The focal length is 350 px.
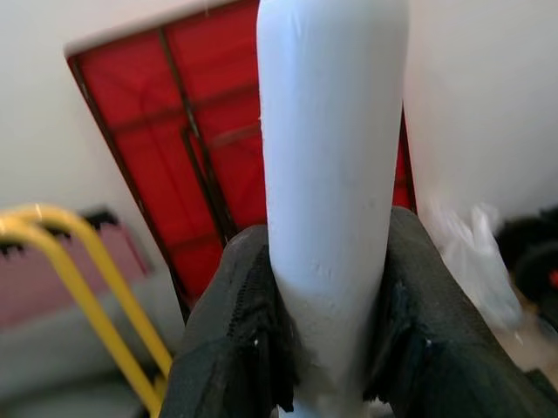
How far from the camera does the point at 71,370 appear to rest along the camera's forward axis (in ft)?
3.024

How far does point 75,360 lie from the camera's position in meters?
0.922

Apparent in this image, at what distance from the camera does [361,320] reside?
6.7cm

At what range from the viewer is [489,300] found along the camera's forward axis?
38.77 inches

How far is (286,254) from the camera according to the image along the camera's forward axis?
0.205 ft

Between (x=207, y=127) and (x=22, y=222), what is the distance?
0.494 metres

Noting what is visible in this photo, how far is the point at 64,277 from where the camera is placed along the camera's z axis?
0.815 metres

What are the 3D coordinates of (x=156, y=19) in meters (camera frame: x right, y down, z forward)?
(-0.309, -0.463, 0.887)

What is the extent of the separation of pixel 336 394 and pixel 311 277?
2.9 cm

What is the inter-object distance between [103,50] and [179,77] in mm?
196

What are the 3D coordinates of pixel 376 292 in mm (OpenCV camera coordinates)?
(19, 17, 68)

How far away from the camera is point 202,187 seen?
1.034 m

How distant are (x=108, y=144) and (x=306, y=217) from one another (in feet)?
3.479

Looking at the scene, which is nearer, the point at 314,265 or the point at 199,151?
the point at 314,265

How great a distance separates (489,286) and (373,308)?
1.104 metres

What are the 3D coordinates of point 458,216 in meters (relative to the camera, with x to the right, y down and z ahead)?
(0.588, 0.042, 1.161)

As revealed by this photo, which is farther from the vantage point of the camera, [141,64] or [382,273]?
[141,64]

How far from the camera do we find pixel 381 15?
6.0 centimetres

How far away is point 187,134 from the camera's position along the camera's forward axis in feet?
3.249

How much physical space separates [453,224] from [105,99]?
1.083 meters
